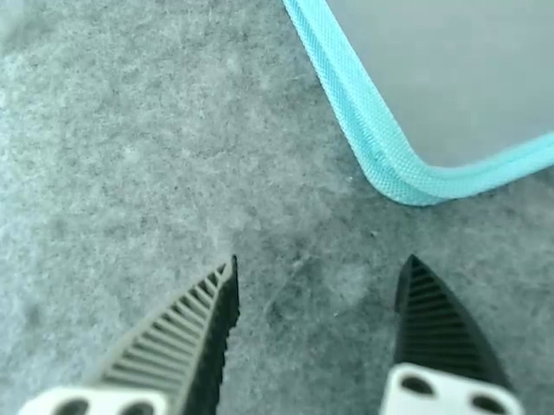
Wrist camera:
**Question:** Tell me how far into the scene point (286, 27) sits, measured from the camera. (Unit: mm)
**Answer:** 185

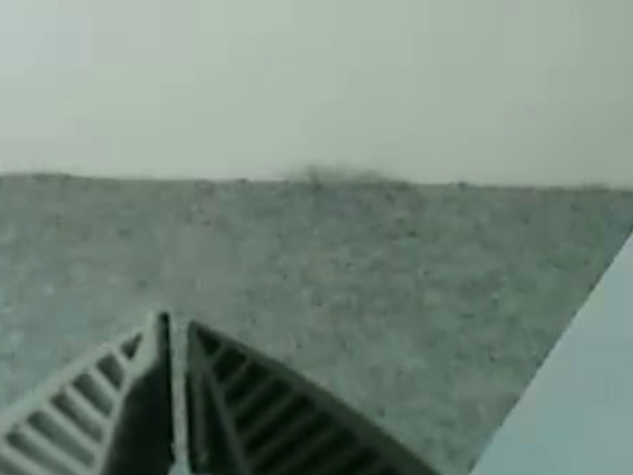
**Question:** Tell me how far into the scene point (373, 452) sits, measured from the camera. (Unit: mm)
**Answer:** 98

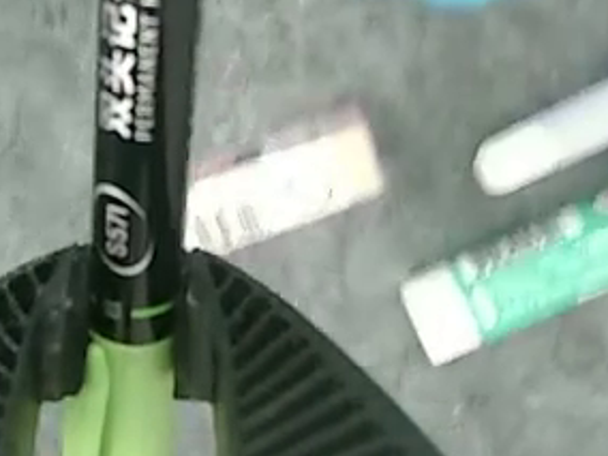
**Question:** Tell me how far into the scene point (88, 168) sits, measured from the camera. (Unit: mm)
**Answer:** 215

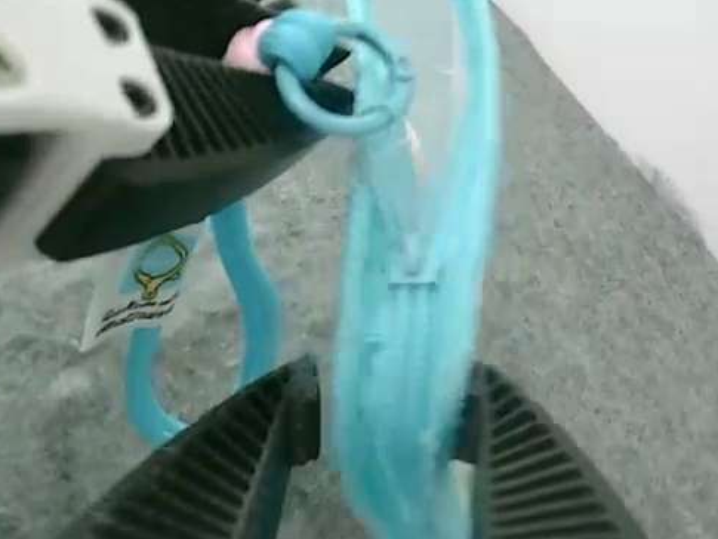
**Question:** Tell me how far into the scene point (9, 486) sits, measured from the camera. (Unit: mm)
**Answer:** 233

